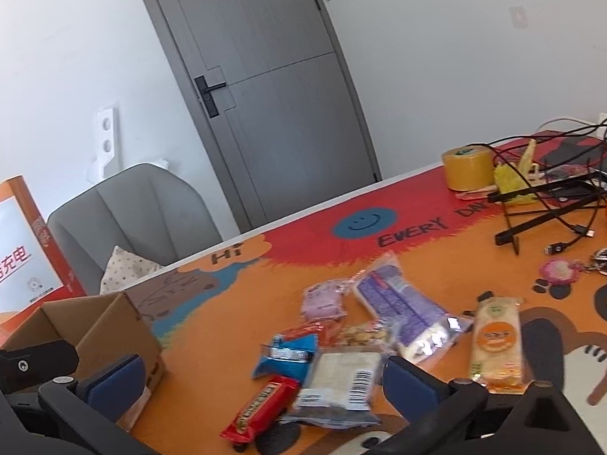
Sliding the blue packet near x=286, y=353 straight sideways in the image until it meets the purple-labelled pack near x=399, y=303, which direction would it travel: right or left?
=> right
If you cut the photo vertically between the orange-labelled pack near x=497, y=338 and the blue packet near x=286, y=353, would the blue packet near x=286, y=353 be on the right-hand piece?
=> no
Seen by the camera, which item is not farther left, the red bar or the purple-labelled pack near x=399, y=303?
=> the purple-labelled pack
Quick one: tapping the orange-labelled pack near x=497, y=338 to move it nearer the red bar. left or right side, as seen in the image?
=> right
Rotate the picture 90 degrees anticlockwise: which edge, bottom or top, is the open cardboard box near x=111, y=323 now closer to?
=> bottom
